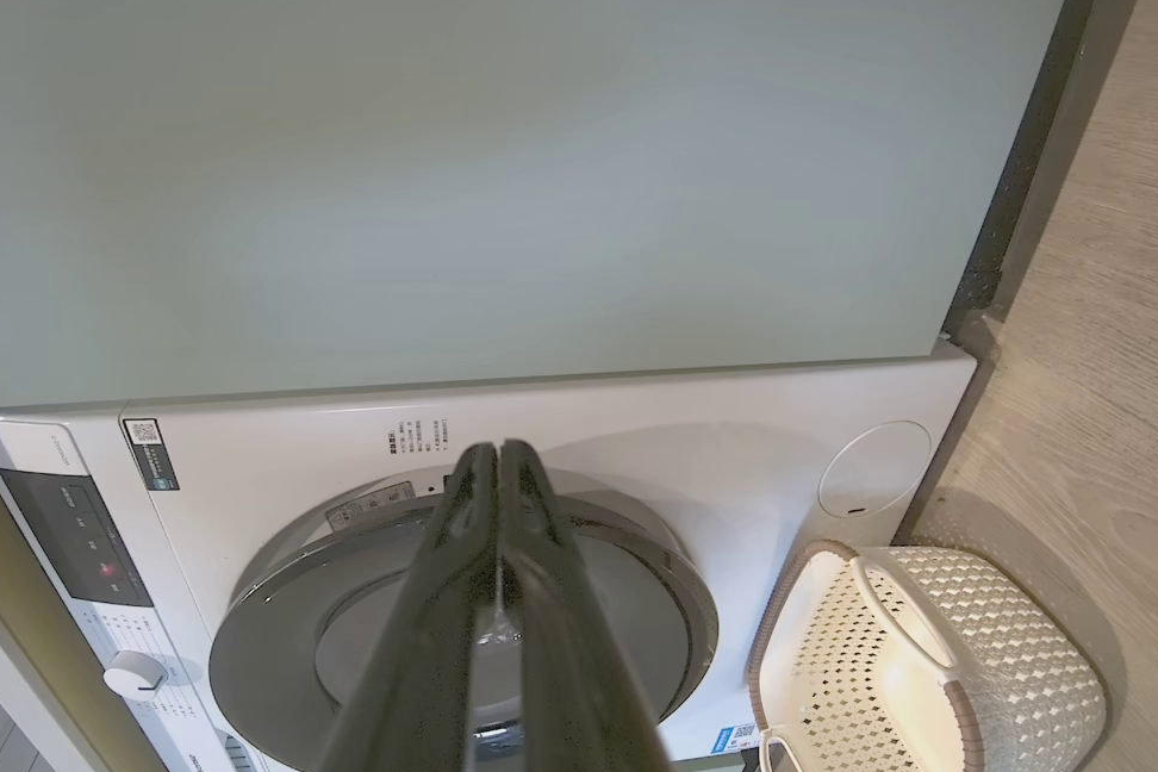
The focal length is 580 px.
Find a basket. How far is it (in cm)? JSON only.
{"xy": [895, 679], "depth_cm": 60.6}
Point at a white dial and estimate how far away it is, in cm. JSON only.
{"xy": [132, 673], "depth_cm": 54.1}
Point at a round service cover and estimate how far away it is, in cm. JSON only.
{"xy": [302, 628], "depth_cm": 50.6}
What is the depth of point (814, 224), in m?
0.393
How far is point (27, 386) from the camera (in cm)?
38.3
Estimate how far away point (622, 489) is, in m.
0.488
